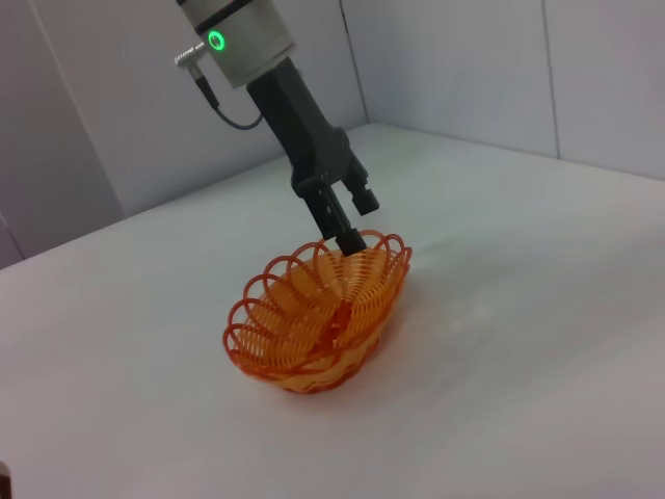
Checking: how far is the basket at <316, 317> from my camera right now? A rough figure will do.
19 inches
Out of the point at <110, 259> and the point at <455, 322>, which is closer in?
the point at <455, 322>
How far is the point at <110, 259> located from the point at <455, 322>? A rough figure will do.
18 inches
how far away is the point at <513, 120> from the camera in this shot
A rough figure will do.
28 inches
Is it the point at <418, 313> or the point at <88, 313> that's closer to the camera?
the point at <418, 313>
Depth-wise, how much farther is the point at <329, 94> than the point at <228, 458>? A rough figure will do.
23 inches
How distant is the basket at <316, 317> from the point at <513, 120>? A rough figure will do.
15 inches
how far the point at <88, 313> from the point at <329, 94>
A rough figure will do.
20 inches
